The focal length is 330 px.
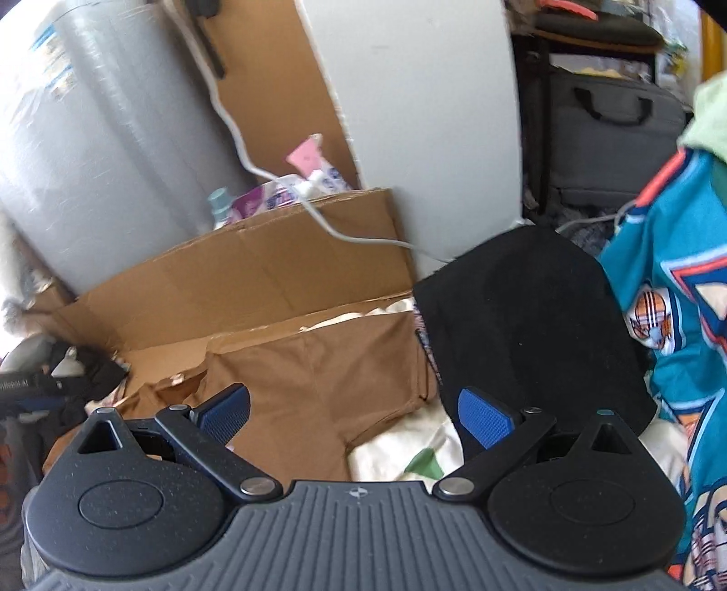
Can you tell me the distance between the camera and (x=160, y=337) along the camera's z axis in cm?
72.9

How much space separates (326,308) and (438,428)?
31.5cm

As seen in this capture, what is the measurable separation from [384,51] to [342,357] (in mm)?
440

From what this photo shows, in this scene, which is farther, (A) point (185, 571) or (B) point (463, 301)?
(B) point (463, 301)

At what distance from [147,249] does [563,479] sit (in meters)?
0.713

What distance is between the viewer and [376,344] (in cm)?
52.3

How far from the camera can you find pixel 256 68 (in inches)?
21.74

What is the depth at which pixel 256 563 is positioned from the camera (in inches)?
1.48

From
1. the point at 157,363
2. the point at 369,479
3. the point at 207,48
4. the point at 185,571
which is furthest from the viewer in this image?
the point at 157,363

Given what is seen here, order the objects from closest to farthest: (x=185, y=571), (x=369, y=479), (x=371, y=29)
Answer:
(x=185, y=571), (x=371, y=29), (x=369, y=479)

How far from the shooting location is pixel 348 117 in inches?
15.00

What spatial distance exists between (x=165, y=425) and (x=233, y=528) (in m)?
0.044

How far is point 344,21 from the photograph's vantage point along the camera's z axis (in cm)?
28.5

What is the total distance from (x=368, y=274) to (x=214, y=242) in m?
0.267

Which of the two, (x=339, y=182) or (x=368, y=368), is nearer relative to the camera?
(x=368, y=368)

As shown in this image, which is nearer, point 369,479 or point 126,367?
point 369,479

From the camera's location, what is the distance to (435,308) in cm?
42.1

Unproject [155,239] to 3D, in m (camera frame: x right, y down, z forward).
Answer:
(-0.396, -0.134, 0.566)

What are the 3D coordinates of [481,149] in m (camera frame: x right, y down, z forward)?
(0.173, -0.225, 0.421)

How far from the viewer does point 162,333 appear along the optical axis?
2.344 ft

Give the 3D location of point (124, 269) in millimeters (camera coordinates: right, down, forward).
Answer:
(-501, -85, 596)

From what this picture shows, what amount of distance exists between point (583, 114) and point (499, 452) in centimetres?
72.9

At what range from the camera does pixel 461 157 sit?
431 millimetres
